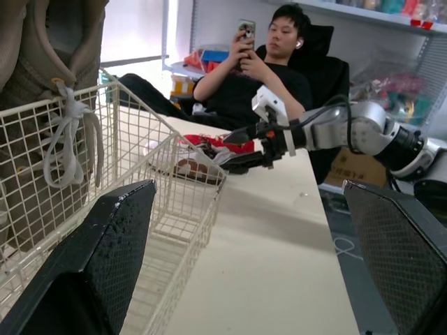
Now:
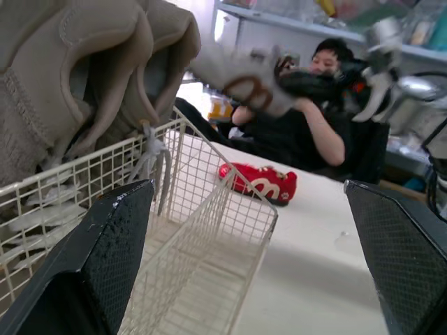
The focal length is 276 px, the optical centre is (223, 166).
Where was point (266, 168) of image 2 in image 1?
[222, 136]
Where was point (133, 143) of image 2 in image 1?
[48, 106]
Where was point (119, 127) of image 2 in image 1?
[27, 87]
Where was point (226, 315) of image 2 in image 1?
[179, 281]
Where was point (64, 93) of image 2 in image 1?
out of view
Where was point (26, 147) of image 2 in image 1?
out of view
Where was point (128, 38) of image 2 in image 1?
out of view
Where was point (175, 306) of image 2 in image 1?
hidden
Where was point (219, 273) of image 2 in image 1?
[172, 241]
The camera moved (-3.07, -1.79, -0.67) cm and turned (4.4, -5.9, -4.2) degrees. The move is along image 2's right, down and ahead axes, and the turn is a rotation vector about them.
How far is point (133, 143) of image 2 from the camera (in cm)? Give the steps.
Match in image 1: (48, 106)
Lens distortion: small
Without the rotation = (48, 106) rotated by (-4.4, 5.9, 4.2) degrees = (91, 120)
Parallax in x = 91 - 133 = -42 px
Pixels from centre = 91 - 223 = -132 px
Depth = (focal length * move right - pixels from centre * move ahead) / parallax = (276 * (-3.07) - (-132) * (-0.67)) / (-42) = (-847.32 - 88.44) / (-42) = -935.76 / (-42) = 22.3 cm
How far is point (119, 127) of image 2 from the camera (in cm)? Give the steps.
Match in image 1: (27, 87)
Lens distortion: small
Without the rotation = (27, 87) rotated by (-4.4, 5.9, 4.2) degrees = (75, 102)
Parallax in x = 75 - 119 = -44 px
Pixels from centre = 75 - 223 = -148 px
Depth = (focal length * move right - pixels from centre * move ahead) / parallax = (276 * (-3.07) - (-148) * (-0.67)) / (-44) = (-847.32 - 99.16) / (-44) = -946.48 / (-44) = 21.5 cm
